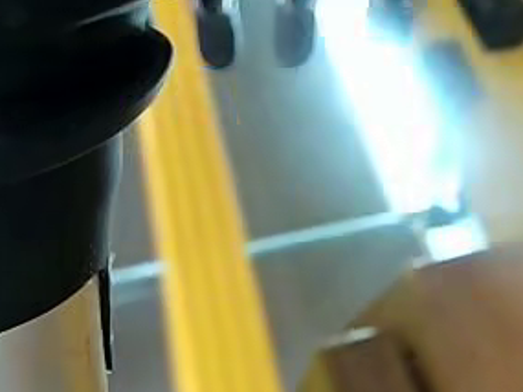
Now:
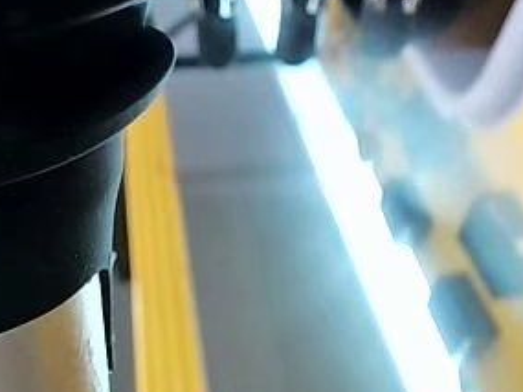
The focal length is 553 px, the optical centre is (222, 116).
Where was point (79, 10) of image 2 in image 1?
on the gripper
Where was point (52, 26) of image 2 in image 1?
on the gripper
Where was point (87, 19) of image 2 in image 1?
on the gripper
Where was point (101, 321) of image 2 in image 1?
on the gripper
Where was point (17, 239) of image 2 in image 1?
on the gripper
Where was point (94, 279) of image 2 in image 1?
on the gripper
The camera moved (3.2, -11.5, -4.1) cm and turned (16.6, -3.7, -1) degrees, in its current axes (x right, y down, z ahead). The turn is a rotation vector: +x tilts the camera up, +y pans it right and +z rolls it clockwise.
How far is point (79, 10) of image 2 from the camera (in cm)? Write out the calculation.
Match in image 1: it moves with the camera, so can't triangulate
Depth ≈ 5.9 cm
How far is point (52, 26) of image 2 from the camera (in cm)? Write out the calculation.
Match in image 1: it moves with the camera, so can't triangulate
Depth ≈ 5.7 cm
